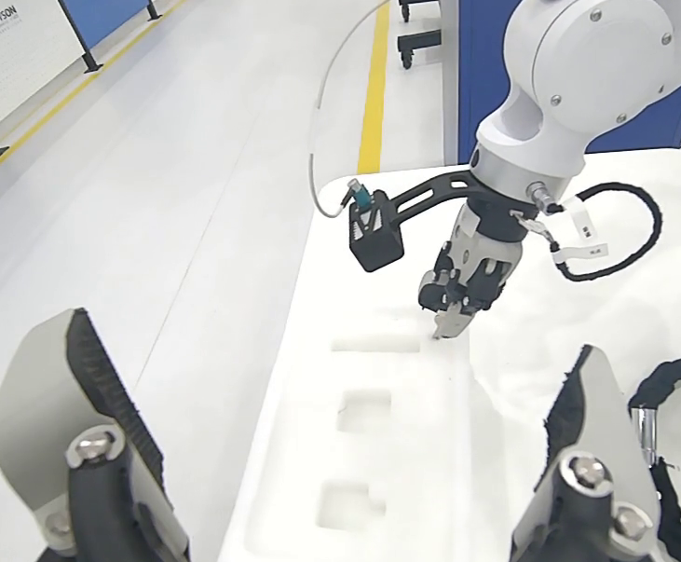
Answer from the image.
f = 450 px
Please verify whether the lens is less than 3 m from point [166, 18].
Nope
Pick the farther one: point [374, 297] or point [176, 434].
Point [176, 434]
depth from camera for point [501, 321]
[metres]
0.512 m
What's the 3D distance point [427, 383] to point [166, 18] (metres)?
5.531 m
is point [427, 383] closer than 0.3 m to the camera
Nope
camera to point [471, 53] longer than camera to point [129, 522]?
Yep
